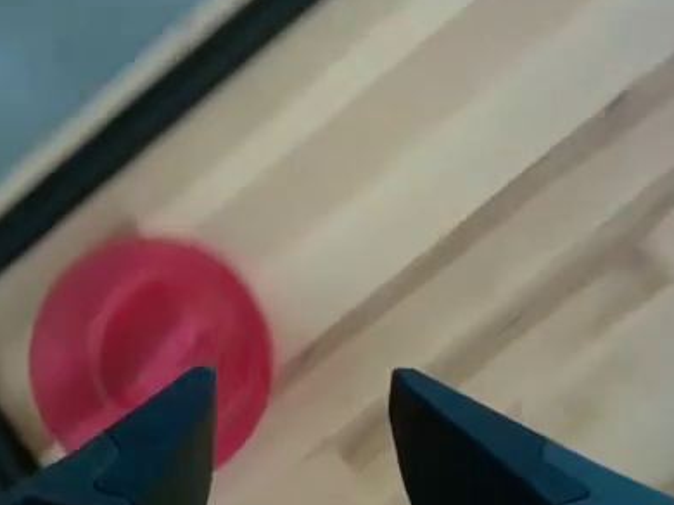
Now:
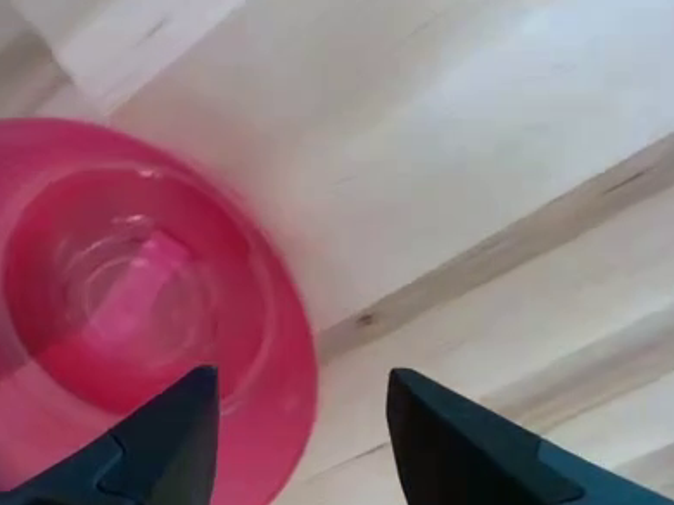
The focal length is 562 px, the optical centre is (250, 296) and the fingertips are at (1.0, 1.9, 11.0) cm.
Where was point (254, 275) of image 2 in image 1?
[244, 332]
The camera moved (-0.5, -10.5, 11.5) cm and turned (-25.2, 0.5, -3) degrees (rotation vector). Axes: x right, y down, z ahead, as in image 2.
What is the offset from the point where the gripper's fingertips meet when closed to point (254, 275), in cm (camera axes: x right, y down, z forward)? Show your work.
Match in image 1: (244, 332)
Lens distortion: small
With the camera's turn undone = (244, 332) rotated by (25.2, -0.5, 3) degrees = (243, 74)
Parallax in y = 74 − 275 = -201 px
Pixels from centre = 74 − 296 = -222 px
Depth = (focal length × move down − pixels from centre × move ahead) / parallax = (562 × (-10.5) − (-222) × 11.5) / (-201) = (-5901 − (-2553)) / (-201) = -3348 / (-201) = 16.7 cm
Right of the camera = (x − centre x) × depth / focal length = (254 − 250) × 16.7 / 562 = 0.1 cm
Down from the camera = (y − centre y) × depth / focal length = (275 − 296) × 16.7 / 562 = -0.6 cm
Offset = (right, down, depth) − fingertips = (0.1, -0.6, 16.7) − (1.0, 1.9, 11.0) = (-0.9, -2.5, 5.7) cm
Is that point where the fingertips would close? no
